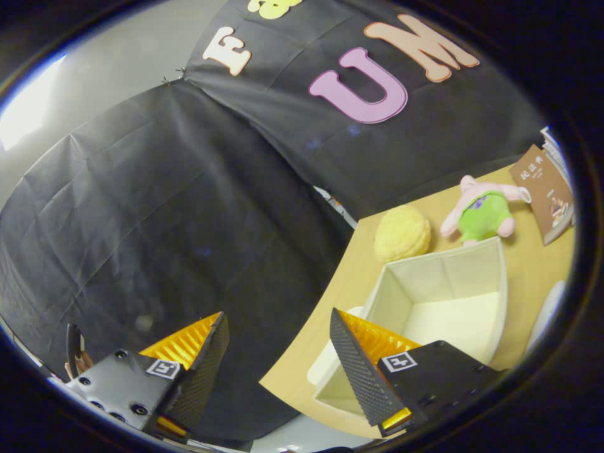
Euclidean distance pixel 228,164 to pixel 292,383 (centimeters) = 88.5
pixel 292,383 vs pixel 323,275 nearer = pixel 292,383
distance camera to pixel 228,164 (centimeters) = 75.5
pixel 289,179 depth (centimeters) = 88.5
